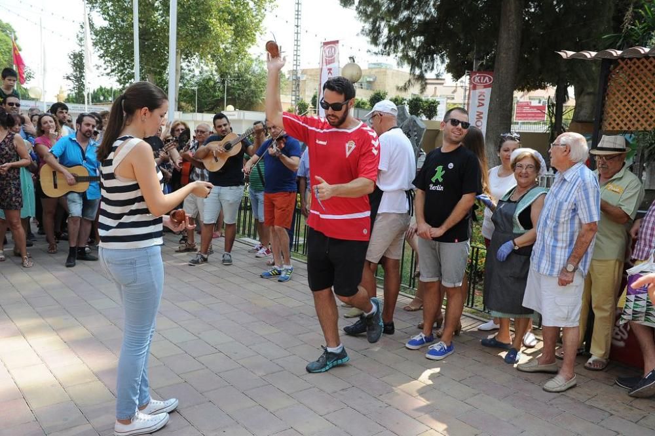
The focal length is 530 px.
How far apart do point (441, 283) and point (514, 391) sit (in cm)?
121

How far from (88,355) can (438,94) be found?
75.7m

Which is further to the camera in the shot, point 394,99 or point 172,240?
point 394,99

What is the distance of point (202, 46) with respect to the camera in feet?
115

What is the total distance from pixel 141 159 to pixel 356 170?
165 cm

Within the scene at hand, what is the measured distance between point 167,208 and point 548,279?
113 inches

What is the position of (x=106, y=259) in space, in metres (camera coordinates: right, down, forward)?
(-1.19, 0.23, 2.88)

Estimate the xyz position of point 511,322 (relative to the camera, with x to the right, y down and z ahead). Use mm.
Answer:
(1914, 1085, 5570)

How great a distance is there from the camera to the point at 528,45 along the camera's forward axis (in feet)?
40.1

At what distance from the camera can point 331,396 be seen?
3.71 m

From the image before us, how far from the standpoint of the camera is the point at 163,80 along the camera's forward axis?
131ft

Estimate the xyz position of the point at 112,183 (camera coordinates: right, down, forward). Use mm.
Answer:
(-1143, -185, 2848)

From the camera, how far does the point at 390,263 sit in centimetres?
501

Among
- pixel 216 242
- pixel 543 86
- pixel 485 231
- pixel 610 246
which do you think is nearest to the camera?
pixel 610 246

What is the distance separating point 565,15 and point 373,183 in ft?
31.5

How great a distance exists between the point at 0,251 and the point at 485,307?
6.22m

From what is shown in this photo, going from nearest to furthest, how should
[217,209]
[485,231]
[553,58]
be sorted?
[485,231] < [217,209] < [553,58]

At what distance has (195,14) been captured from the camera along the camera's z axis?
34.0m

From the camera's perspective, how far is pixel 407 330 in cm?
520

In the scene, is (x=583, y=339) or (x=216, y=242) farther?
(x=216, y=242)

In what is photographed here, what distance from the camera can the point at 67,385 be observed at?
12.2ft

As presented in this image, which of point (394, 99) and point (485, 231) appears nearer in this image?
point (485, 231)

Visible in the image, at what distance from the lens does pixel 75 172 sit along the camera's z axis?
288 inches
